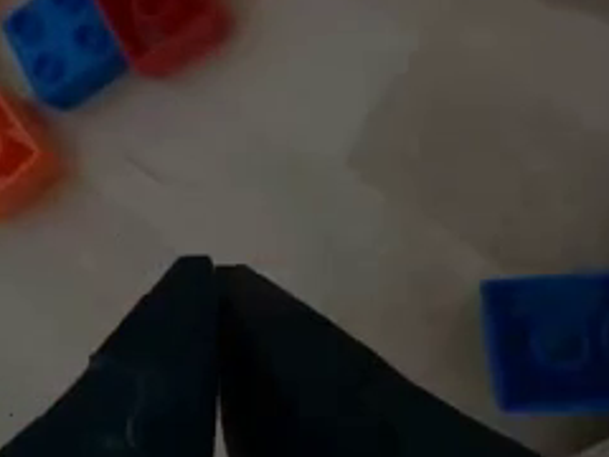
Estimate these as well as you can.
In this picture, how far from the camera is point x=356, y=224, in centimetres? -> approximately 25 cm
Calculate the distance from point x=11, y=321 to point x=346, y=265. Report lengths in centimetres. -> approximately 11 cm
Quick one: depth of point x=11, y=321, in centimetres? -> approximately 26 cm
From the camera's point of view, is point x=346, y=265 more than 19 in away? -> no
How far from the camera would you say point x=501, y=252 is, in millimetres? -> approximately 244 mm
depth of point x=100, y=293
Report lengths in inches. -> approximately 10 in
